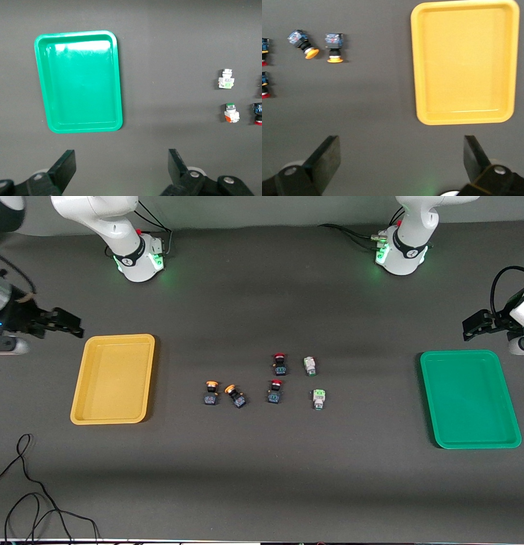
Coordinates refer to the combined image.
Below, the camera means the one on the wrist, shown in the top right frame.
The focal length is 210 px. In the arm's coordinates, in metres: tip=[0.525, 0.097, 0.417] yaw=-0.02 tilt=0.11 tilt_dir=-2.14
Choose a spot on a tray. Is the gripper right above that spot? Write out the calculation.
Tray: at (464, 60)
Going straight down, the gripper lands at: (414, 59)
Gap right in the picture ≈ 0.134 m
Gap up in the picture ≈ -0.008 m
Picture right, in the arm's axes = (cos(yaw), sin(yaw)) = (cos(-0.02), sin(-0.02)) = (1.000, -0.020)
Picture up, in the arm's axes = (-sin(yaw), cos(yaw)) = (0.020, 1.000)
Move = gap right × picture right + gap up × picture up = 0.134 × (1.000, -0.020) + (-0.008) × (0.020, 1.000) = (0.134, -0.011) m
Target = tip + move = (0.525, 0.097) + (0.134, -0.011) = (0.659, 0.086) m
Length of the move = √(0.134² + (-0.011)²) = 0.134 m
Lined up (within 0.02 m)? 0.134 ≥ 0.02, so no
